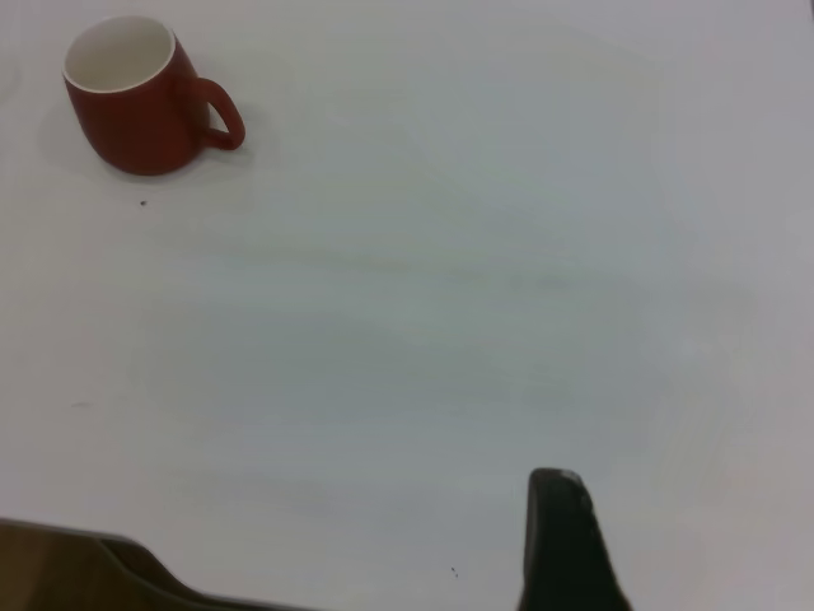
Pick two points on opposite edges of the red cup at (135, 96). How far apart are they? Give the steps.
True size ≈ 8.9 cm
Edge pixels: (79, 119), (195, 74)
Size in pixels = √((195 - 79)² + (119 - 74)²) = 124 px
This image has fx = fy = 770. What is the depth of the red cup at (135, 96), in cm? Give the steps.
Depth = focal length · true size / size in pixels = 770 · 8.9 / 124 = 55.3 cm
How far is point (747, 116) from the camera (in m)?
0.614
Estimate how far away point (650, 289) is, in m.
0.540
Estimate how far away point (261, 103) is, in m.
0.641
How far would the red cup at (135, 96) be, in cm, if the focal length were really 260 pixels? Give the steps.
Depth = focal length · true size / size in pixels = 260 · 8.9 / 124 = 18.7 cm
